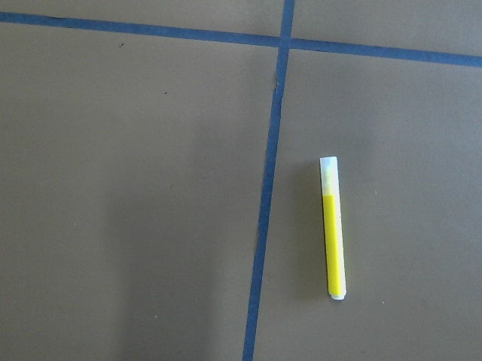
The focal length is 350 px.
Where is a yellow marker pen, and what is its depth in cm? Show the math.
Location: (328, 165)
Opposite edges: (328, 157), (337, 299)
Span in the image = √((337 - 328)² + (299 - 157)²) = 142 px
Actual span ≈ 13.4 cm
Depth = focal length × actual span / span in the image = 350 × 13.4 / 142 = 33.0 cm
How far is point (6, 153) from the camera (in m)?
0.35
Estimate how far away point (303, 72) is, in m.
0.34
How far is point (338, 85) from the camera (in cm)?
33.5
